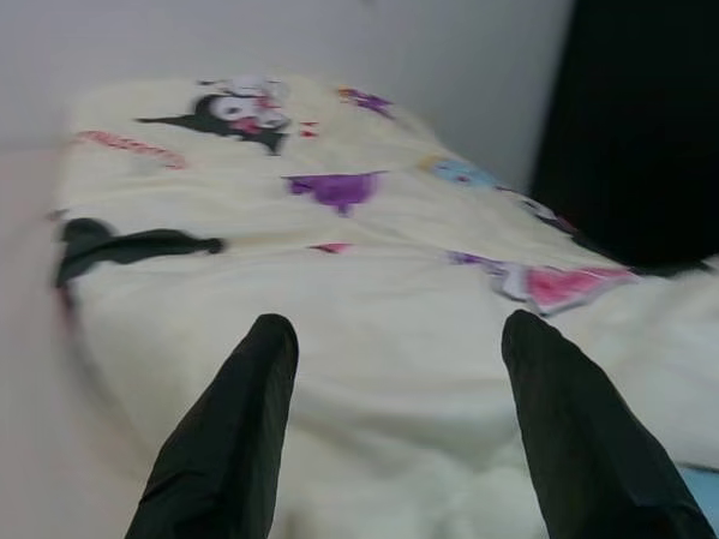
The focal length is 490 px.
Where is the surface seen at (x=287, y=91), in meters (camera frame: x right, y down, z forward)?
(-0.120, -0.296, 0.818)

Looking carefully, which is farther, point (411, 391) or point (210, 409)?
point (411, 391)

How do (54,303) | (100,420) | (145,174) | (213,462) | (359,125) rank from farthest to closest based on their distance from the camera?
(359,125) > (145,174) > (54,303) > (100,420) > (213,462)

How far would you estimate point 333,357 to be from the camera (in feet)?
0.890

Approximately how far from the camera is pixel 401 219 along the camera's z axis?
1.631 ft

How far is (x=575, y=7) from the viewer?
992 millimetres

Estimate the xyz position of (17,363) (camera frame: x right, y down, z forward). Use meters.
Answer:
(-0.253, 0.069, 0.359)

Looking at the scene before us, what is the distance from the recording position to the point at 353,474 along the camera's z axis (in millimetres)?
231

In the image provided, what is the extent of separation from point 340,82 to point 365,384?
0.761m

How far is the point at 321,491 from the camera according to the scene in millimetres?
224

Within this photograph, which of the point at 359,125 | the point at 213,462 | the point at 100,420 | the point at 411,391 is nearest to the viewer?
the point at 213,462

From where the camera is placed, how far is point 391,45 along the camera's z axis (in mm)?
904

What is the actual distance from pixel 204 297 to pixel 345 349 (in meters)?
0.100

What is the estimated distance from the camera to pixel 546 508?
0.079 m

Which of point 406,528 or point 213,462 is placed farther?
point 406,528

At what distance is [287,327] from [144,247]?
0.334 metres

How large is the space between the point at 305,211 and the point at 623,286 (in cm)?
29.8

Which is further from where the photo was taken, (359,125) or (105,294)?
(359,125)

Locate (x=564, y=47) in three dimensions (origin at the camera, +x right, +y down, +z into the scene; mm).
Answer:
(436, -472, 1035)

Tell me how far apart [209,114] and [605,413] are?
0.754 metres

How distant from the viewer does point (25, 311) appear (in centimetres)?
40.7

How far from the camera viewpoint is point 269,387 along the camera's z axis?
80mm

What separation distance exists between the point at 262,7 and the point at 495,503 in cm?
82.4
